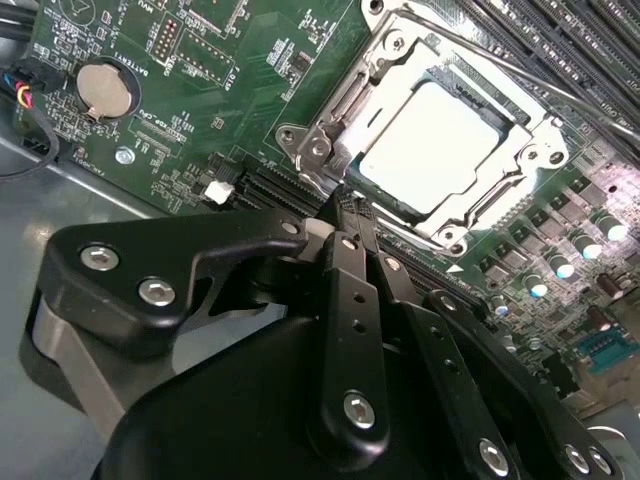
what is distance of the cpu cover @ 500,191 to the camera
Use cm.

Depth: 16.5cm.

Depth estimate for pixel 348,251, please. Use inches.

Estimated at 4.5in.

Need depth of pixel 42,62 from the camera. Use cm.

I'd estimate 14.6cm.

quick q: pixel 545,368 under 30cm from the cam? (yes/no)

Yes.

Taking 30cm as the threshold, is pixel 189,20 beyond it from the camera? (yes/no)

No.

